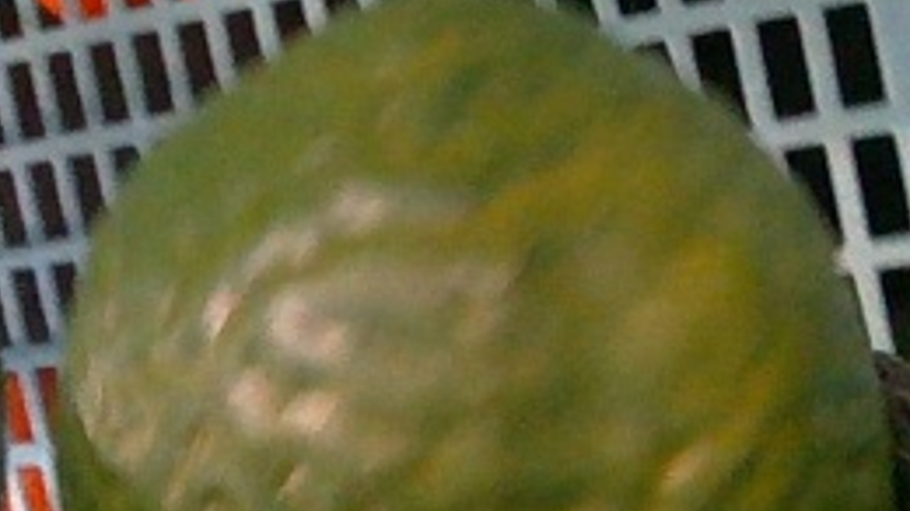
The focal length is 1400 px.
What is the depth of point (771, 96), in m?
0.302
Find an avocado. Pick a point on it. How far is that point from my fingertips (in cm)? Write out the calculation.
Where the fingertips would meet: at (408, 396), depth ≈ 10.0 cm
Avocado: at (474, 421), depth ≈ 7.1 cm
Forward = object depth - fingertip depth = 7.1 - 10.0 = -2.9 cm
Right of the fingertips ≈ 0.1 cm
Down from the fingertips ≈ -0.5 cm
Straight-line distance = √(forward² + right² + down²) = √((-2.9)² + 0.1² + (-0.5)²) = 2.9 cm
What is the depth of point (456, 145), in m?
0.076
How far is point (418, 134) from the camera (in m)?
0.077
